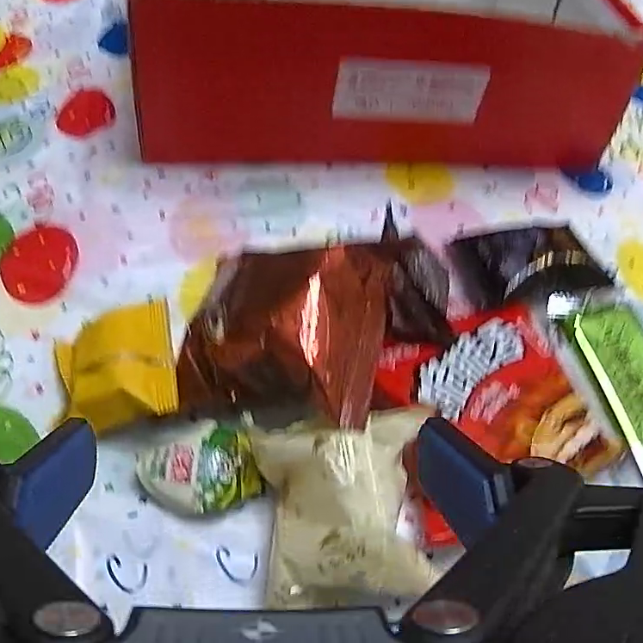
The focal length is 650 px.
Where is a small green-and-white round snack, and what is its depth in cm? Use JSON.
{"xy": [200, 466], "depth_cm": 23.4}
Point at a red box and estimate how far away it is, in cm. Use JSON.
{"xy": [385, 88], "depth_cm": 31.4}
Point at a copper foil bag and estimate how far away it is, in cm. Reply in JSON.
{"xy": [291, 343], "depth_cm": 22.0}
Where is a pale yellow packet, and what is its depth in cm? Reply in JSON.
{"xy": [338, 505], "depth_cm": 19.6}
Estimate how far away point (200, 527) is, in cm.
23.3
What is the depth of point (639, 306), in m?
0.306
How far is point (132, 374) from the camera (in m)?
0.241
